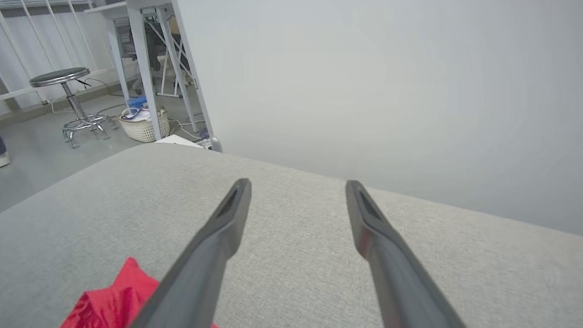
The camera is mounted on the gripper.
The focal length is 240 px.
depth of the chrome stool near column 60, row 78: 1590 mm
the point at column 109, row 94 depth: 2838 mm
deeper of the point at column 327, row 50 and the point at column 124, row 241: the point at column 327, row 50
distance the point at column 138, row 132 to the chrome stool near column 60, row 78: 752 mm
